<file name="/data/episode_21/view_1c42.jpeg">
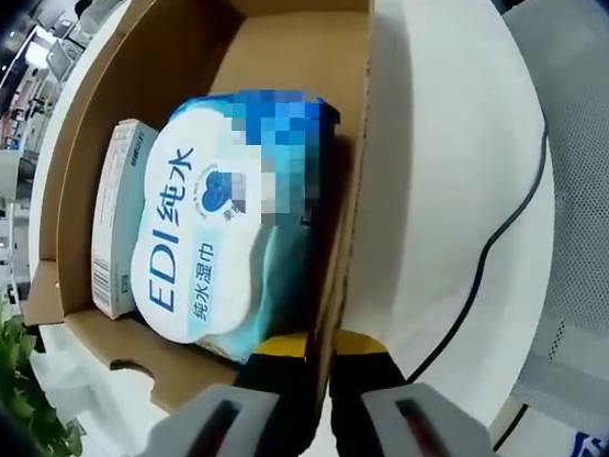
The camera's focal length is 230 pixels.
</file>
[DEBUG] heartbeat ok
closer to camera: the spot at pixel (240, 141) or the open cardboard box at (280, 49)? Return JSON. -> {"answer": "spot at pixel (240, 141)"}
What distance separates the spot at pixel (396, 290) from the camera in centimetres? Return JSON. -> {"answer_cm": 12.6}
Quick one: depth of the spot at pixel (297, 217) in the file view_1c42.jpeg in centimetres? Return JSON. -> {"answer_cm": 9.4}
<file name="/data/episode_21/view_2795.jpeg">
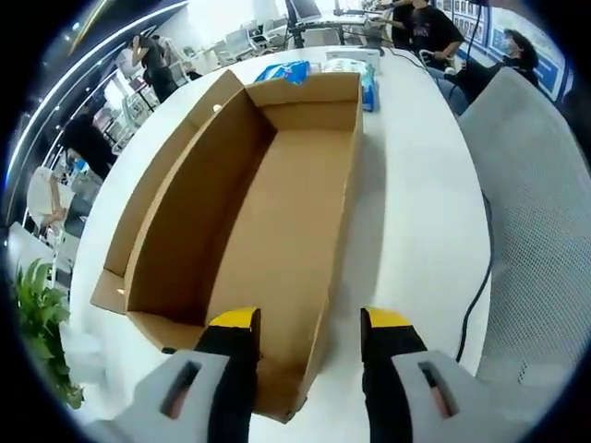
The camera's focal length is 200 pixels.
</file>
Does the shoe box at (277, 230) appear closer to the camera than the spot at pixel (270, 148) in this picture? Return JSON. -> {"answer": true}
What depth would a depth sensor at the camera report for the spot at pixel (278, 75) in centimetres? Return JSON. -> {"answer_cm": 25.8}
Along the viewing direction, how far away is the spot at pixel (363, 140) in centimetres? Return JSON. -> {"answer_cm": 23.5}
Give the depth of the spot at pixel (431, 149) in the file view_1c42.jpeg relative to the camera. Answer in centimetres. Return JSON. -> {"answer_cm": 12.5}
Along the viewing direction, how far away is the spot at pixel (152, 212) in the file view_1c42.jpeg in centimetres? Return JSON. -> {"answer_cm": 9.0}
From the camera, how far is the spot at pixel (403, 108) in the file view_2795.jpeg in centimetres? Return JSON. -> {"answer_cm": 25.5}
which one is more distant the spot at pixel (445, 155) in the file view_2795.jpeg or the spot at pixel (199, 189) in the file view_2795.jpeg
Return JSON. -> {"answer": "spot at pixel (445, 155) in the file view_2795.jpeg"}
